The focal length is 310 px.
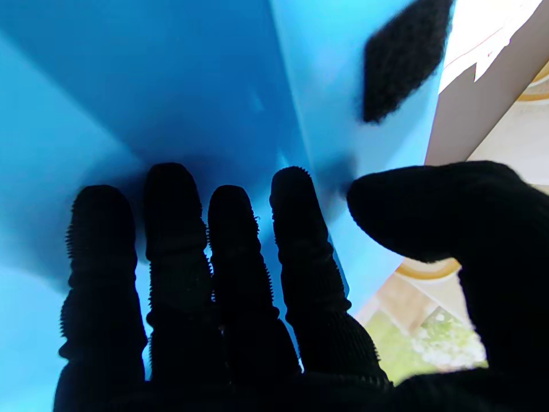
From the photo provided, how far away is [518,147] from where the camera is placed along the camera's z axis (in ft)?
1.30

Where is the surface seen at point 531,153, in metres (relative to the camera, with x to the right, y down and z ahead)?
(0.296, -0.062, 0.387)

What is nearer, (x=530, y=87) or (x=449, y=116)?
(x=449, y=116)

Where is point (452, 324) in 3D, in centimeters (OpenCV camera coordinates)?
(18.1, 12.2, 33.8)

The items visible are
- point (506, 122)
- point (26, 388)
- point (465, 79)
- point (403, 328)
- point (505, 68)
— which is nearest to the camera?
point (26, 388)

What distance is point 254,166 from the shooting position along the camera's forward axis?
128 mm

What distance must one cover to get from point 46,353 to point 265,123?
11.7cm

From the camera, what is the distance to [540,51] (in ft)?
1.18

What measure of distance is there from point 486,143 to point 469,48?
0.765ft

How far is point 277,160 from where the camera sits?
0.14 metres

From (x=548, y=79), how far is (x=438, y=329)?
0.35 m

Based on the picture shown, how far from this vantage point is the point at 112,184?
8.8 centimetres

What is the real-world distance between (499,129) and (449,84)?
239mm

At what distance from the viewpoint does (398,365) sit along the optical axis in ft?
1.12

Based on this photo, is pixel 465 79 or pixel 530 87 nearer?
pixel 465 79

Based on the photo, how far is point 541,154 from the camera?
1.254 feet

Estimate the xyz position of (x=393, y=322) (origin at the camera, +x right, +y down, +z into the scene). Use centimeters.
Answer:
(12.9, 12.8, 35.8)

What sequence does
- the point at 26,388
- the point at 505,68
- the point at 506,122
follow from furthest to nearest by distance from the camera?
the point at 506,122, the point at 505,68, the point at 26,388

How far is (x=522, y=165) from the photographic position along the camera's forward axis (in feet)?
1.26

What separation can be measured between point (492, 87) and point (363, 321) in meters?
0.27

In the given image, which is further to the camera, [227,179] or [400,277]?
[400,277]

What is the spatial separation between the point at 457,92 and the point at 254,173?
204mm

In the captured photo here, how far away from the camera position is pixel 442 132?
0.28 metres
